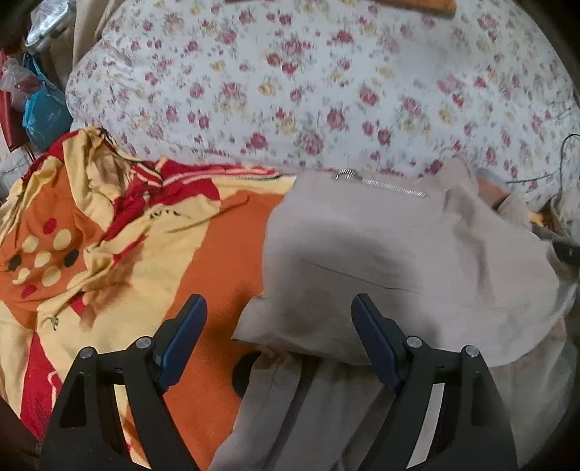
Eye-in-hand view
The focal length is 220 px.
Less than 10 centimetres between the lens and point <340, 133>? No
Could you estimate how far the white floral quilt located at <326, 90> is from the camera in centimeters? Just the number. 24.8
